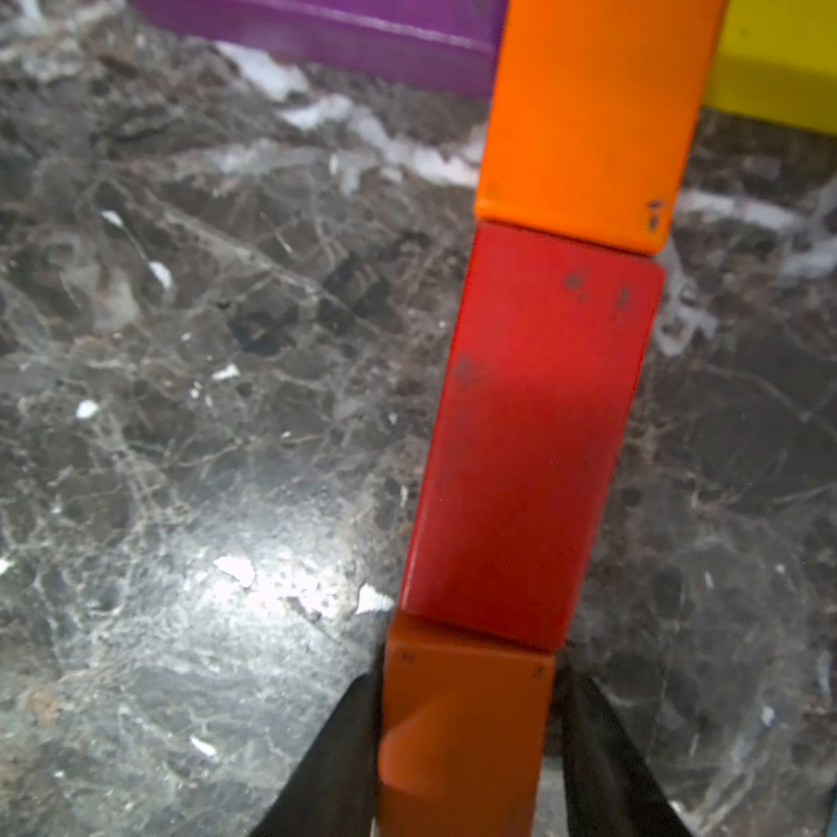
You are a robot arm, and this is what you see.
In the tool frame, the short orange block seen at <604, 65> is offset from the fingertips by 1.9 cm right, 10.1 cm up and 1.7 cm forward.
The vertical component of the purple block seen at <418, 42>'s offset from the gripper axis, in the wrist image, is 10.4 cm up.
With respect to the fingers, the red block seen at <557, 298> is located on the right.
